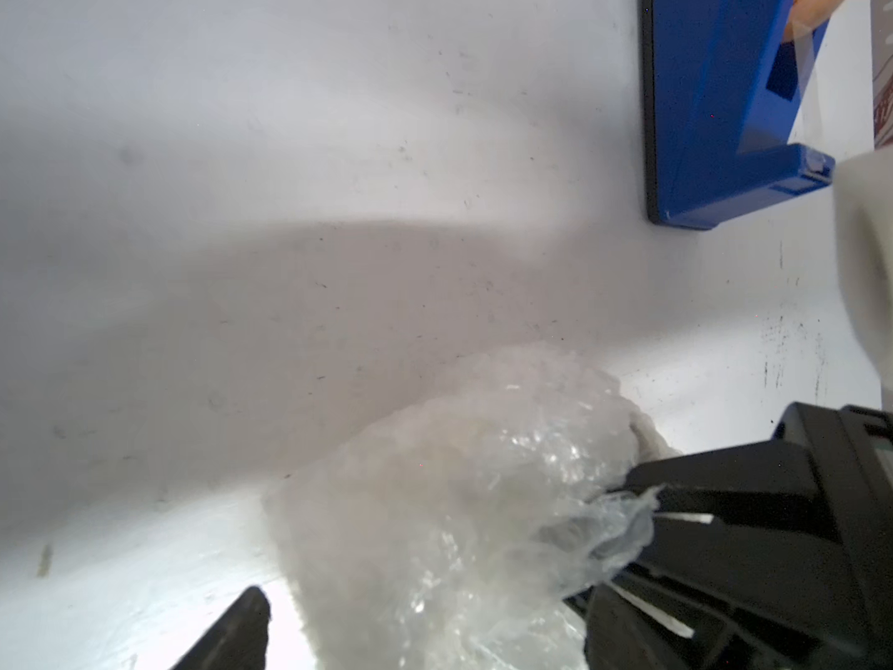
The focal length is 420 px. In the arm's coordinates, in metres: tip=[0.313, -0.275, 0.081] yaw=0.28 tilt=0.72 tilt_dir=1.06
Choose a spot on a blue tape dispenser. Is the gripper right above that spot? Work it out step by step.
Blue tape dispenser: at (723, 122)
Where the gripper would land: (330, 521)
Gap right in the picture: about 0.180 m
Gap up in the picture: about 0.164 m
Picture right, in the arm's axes = (cos(yaw), sin(yaw)) = (cos(0.28), sin(0.28)) = (0.961, 0.276)
Picture up, in the arm's axes = (-sin(yaw), cos(yaw)) = (-0.276, 0.961)
Move = gap right * picture right + gap up * picture up = 0.180 * (0.961, 0.276) + 0.164 * (-0.276, 0.961) = (0.128, 0.207) m
New position = tip + move = (0.313, -0.275) + (0.128, 0.207) = (0.441, -0.068) m
Length of the move = sqrt(0.128^2 + 0.207^2) = 0.243 m
Lined up (within 0.02 m)? 0.243 >= 0.02, so no
